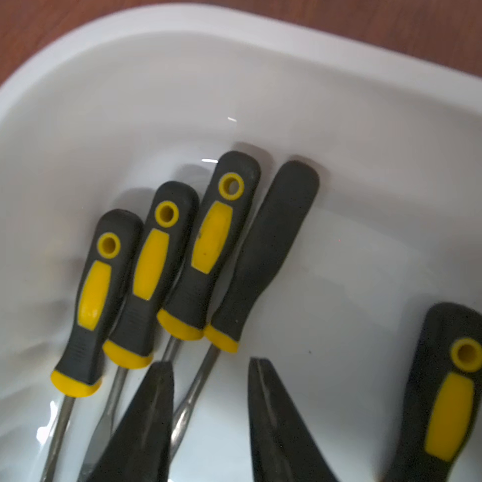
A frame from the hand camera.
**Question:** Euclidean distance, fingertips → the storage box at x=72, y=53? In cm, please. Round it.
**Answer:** The gap is 9 cm.

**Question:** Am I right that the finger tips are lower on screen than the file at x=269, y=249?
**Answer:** Yes.

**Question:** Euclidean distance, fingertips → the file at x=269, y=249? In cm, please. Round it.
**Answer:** The gap is 4 cm.

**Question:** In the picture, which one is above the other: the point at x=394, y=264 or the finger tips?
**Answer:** In the picture, the point at x=394, y=264 is above the finger tips.

